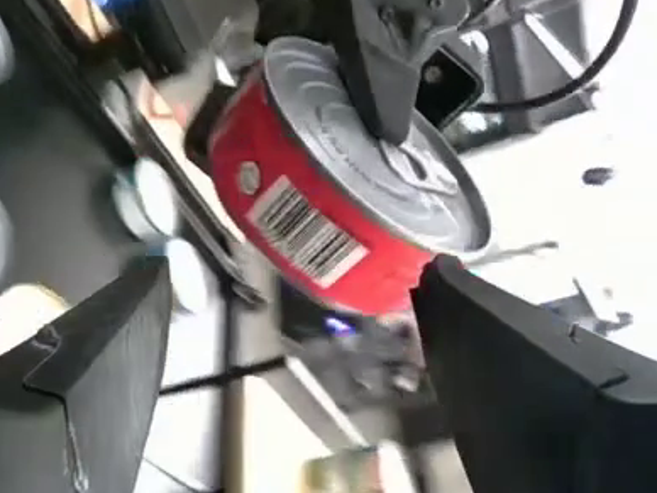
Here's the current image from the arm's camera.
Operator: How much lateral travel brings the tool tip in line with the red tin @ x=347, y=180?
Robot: Right: 13 mm
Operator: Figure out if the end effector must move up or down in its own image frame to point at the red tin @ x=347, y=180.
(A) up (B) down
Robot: (A) up
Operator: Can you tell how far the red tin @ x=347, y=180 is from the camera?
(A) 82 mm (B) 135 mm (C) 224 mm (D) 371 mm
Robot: (B) 135 mm
